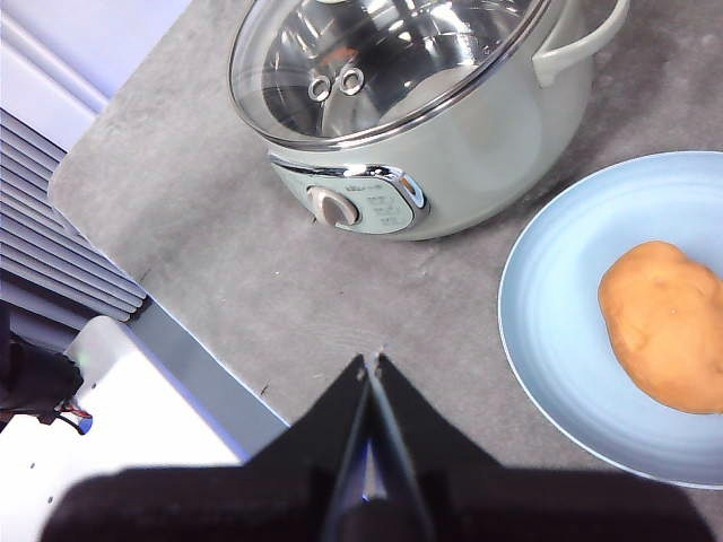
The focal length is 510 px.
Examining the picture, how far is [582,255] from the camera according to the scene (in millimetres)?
343

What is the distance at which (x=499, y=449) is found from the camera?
1.044ft

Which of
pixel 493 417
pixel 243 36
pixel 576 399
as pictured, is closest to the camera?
pixel 576 399

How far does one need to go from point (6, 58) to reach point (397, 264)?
1.283 meters

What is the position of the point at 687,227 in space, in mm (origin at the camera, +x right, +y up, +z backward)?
(199, 26, -322)

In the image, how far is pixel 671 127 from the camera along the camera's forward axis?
0.362 metres

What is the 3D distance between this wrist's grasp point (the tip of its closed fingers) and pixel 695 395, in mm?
199

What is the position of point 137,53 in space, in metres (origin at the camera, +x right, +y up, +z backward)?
(-0.612, 0.568, -1.344)

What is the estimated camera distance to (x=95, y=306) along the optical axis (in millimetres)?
1533

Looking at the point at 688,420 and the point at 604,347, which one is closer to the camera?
the point at 688,420

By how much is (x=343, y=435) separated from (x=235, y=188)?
1.602 ft

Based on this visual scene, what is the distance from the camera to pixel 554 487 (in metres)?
0.056

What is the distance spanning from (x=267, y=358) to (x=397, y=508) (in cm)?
36.5

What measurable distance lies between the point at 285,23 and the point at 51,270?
1300 millimetres

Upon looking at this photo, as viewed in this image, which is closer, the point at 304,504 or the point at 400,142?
the point at 304,504

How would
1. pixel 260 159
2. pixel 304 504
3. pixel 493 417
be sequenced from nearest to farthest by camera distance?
pixel 304 504 → pixel 493 417 → pixel 260 159

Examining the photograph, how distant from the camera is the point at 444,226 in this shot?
1.189 ft

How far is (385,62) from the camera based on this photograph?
0.456 meters

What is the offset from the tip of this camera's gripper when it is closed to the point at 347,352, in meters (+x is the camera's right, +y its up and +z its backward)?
(-0.018, -0.039, -0.261)

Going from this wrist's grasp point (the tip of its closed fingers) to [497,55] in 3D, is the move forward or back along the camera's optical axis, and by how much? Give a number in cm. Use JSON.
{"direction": "forward", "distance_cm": 14.2}

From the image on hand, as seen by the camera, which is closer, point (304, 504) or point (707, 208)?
point (304, 504)

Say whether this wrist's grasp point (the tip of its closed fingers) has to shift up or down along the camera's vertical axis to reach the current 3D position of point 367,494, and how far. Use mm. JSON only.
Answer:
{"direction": "down", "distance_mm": 115}

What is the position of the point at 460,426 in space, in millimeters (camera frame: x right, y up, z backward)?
(59, -103, -335)

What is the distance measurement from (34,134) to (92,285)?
0.442 m

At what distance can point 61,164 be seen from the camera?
0.736 m

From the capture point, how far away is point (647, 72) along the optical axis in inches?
15.30

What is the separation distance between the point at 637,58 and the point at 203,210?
42.7cm
